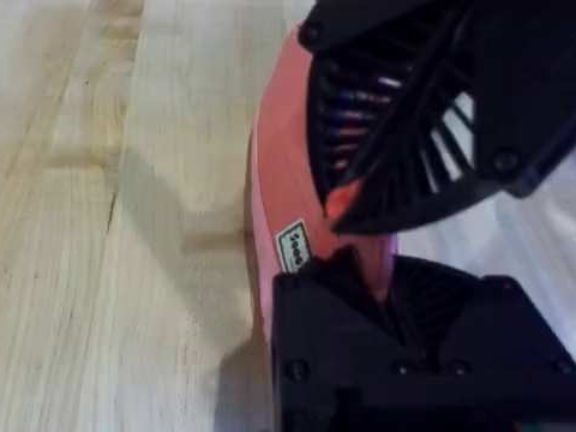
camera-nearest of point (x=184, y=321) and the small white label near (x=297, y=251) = small white label near (x=297, y=251)
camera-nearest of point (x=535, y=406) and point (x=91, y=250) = point (x=535, y=406)
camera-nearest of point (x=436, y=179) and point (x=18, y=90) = point (x=436, y=179)
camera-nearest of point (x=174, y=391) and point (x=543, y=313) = point (x=174, y=391)
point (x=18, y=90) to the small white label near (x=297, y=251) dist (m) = 0.246
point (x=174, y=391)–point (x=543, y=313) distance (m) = 0.243
